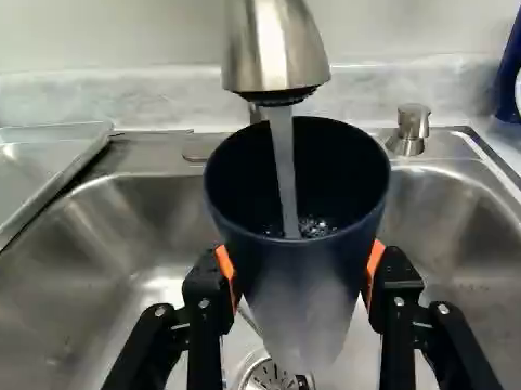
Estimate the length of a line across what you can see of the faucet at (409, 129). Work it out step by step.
Real span ≈ 6.9 cm
Edge pixels: (401, 155), (418, 104)
Apparent span = sqrt((418 - 401)^2 + (155 - 104)^2) = 54 px
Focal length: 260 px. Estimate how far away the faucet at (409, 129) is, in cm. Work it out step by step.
Depth = focal length * real span / apparent span = 260 * 6.9 / 54 = 33.2 cm
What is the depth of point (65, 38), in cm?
38.5
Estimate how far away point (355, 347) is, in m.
0.38
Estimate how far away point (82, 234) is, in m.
0.35
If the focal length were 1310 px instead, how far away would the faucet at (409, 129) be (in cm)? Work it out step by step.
Depth = focal length * real span / apparent span = 1310 * 6.9 / 54 = 167.4 cm
